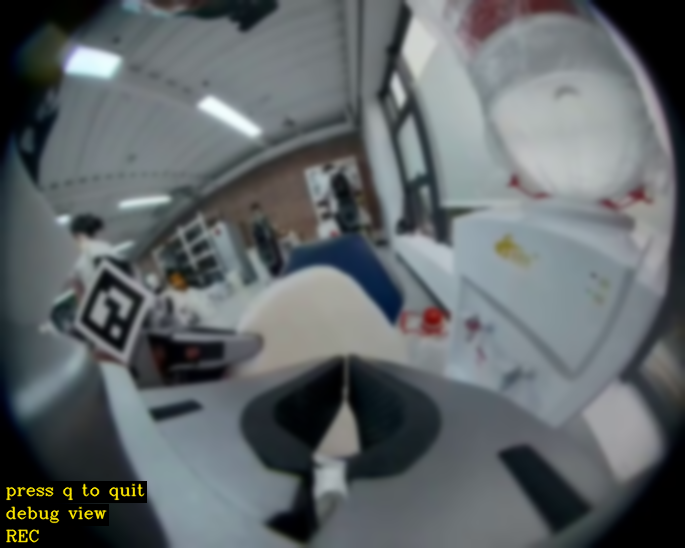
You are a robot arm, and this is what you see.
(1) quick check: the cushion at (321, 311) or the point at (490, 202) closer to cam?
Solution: The cushion at (321, 311)
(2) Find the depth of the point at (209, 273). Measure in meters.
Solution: Around 3.40 m
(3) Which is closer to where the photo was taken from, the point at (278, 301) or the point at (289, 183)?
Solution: The point at (278, 301)
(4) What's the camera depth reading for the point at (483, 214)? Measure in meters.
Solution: Around 0.19 m
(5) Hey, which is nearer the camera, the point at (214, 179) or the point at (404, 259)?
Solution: The point at (404, 259)
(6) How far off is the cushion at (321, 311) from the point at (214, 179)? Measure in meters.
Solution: Around 5.17 m
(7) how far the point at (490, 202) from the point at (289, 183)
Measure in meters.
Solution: Around 3.66 m
